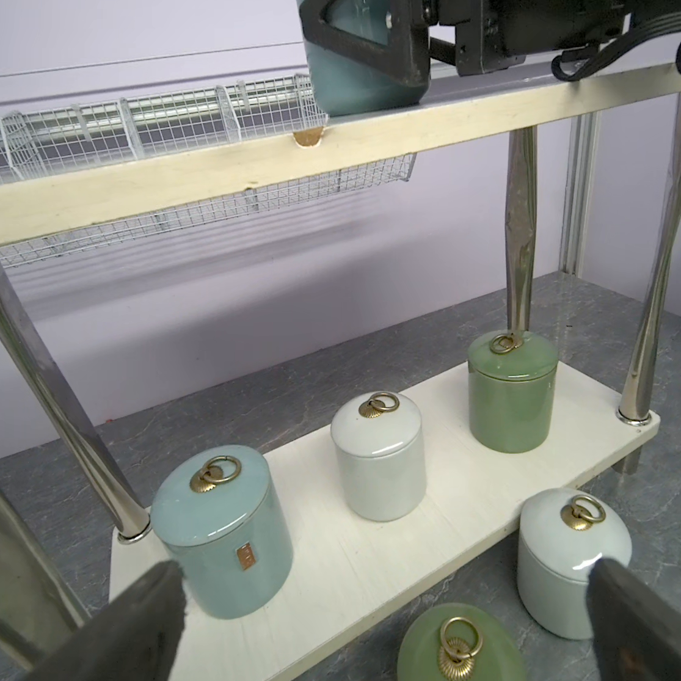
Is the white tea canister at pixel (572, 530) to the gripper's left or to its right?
Right

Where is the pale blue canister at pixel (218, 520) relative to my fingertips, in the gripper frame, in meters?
0.101 meters left, 0.122 meters down, 0.128 meters forward

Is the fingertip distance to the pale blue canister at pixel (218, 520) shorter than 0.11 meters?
No

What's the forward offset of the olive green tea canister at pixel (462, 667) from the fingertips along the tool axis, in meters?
0.070 meters

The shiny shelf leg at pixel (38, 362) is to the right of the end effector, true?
No

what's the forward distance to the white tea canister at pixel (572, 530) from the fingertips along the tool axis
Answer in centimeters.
14.6 centimeters

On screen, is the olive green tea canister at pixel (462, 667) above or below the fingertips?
Below

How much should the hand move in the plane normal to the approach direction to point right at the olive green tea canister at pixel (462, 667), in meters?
0.049 meters right, 0.168 meters down

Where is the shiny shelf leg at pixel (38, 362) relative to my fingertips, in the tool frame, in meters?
0.233 meters left, 0.046 meters down, 0.188 meters forward

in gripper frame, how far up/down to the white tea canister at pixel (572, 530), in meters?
0.151 meters down

